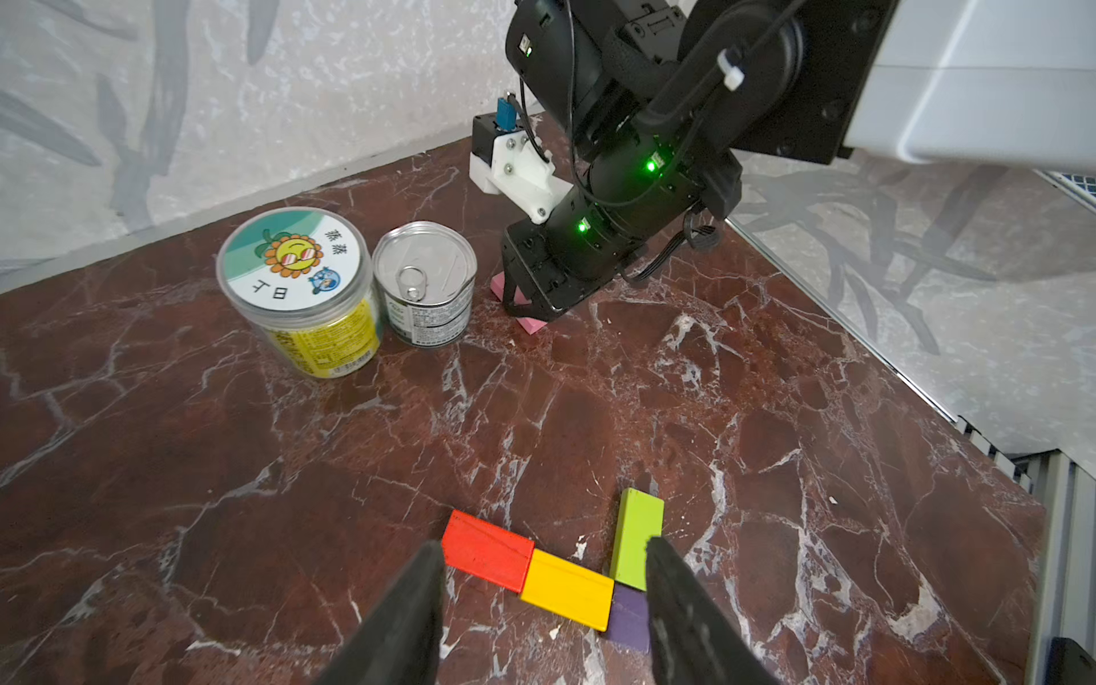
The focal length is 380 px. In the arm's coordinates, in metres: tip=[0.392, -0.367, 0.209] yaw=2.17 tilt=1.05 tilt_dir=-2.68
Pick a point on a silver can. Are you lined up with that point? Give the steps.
Silver can: pixel (427, 285)
Where the gripper would land if lowered vertically: (478, 587)
Offset right in the picture: about -0.058 m
Offset up in the picture: about 0.178 m
Picture right, in the arm's axes = (cos(yaw), sin(yaw)) = (cos(2.17), sin(2.17)) = (-0.564, 0.826)
Picture up, in the arm's axes = (-sin(yaw), cos(yaw)) = (-0.826, -0.564)
Move = offset right * picture right + offset up * picture up = -0.058 * (-0.564, 0.826) + 0.178 * (-0.826, -0.564) = (-0.114, -0.148) m
Goal = tip + move = (0.392, -0.367) + (-0.114, -0.148) = (0.278, -0.515) m
Length of the move = sqrt((-0.114)^2 + (-0.148)^2) = 0.187 m
Lined up (within 0.02 m)? 0.187 >= 0.02, so no
